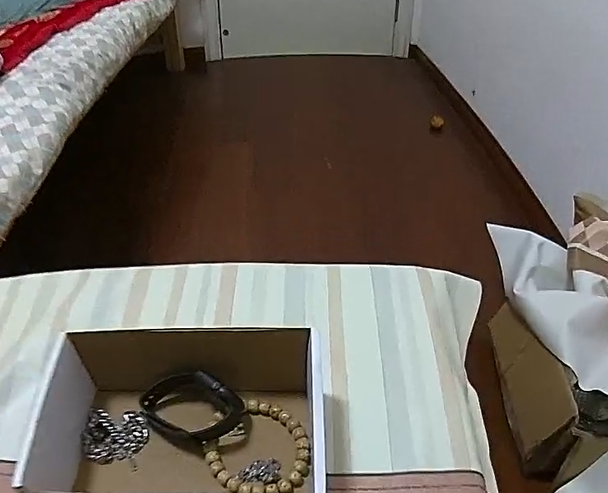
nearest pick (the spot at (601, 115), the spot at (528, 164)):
the spot at (601, 115)
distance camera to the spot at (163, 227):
126.5cm
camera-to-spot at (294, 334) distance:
32.8cm
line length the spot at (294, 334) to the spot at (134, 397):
13.8cm
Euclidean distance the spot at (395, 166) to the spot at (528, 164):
39.0cm
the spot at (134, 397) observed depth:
36.0cm
